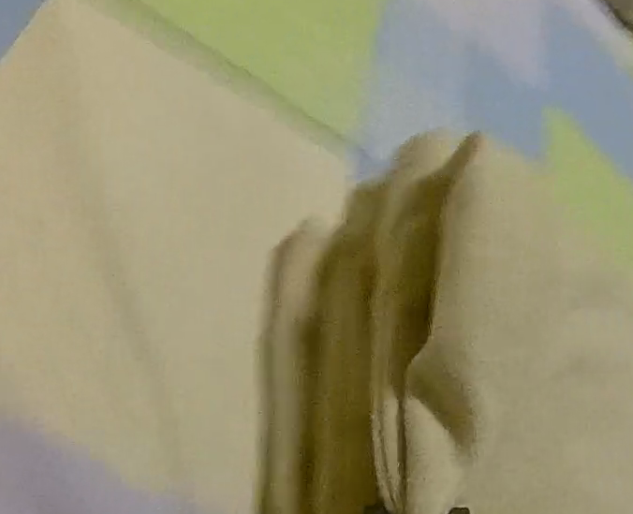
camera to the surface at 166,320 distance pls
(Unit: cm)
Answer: 20.1 centimeters
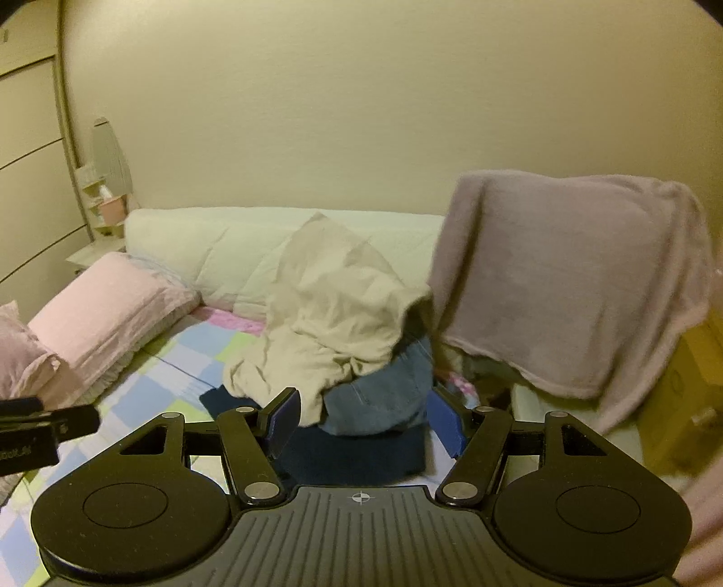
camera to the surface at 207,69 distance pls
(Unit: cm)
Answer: 82.0 centimeters
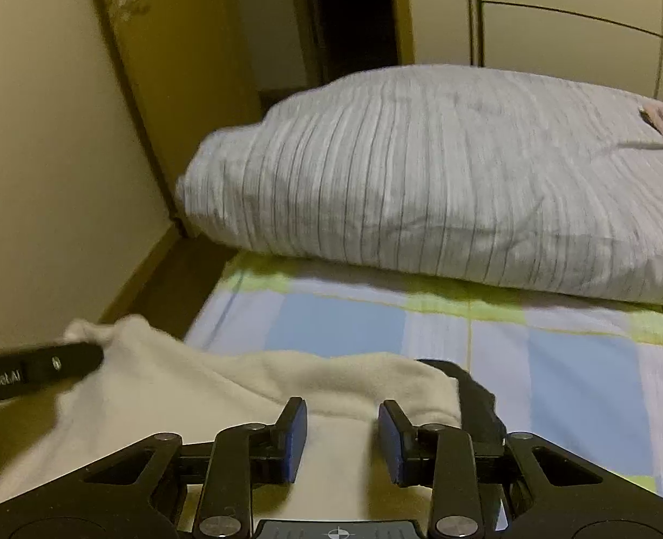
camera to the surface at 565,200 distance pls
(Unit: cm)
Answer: 42.0 centimeters
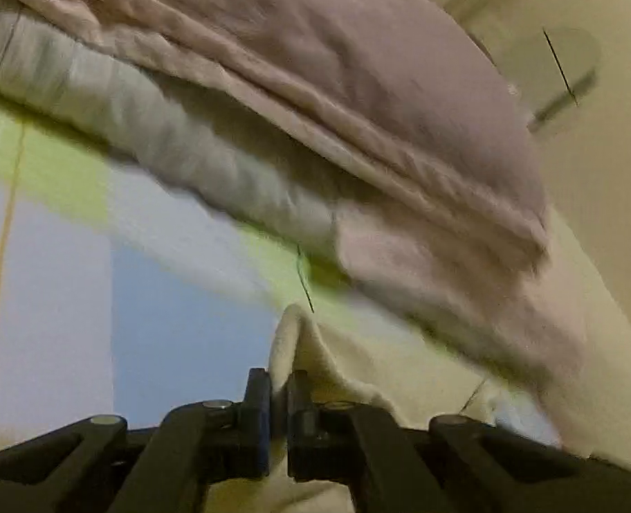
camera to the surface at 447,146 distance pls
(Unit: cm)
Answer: 50.4 centimeters
